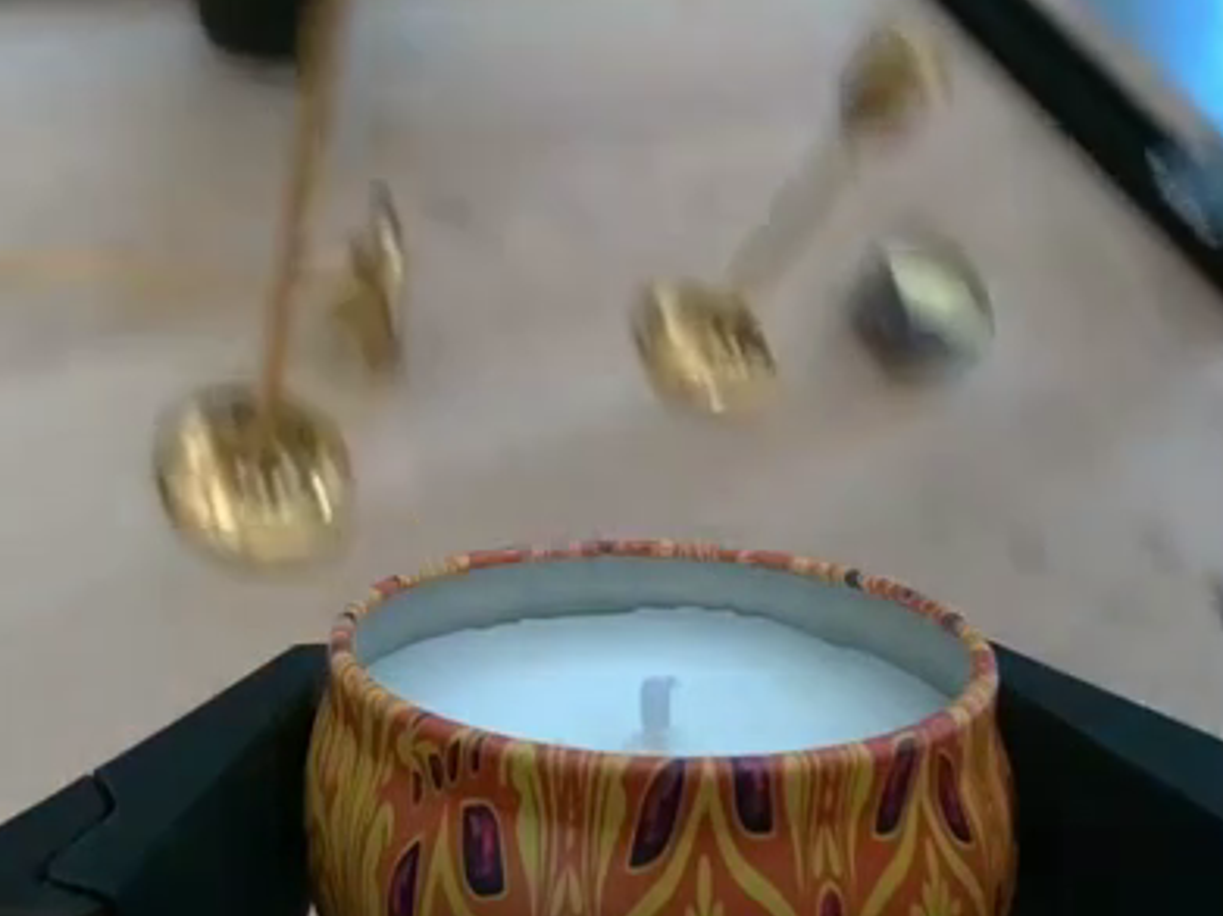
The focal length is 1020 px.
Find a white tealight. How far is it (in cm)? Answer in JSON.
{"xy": [655, 679], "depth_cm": 9.8}
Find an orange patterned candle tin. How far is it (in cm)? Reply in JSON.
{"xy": [661, 780], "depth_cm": 6.5}
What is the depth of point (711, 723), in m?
0.091
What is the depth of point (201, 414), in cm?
38.2
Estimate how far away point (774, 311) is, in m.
0.493
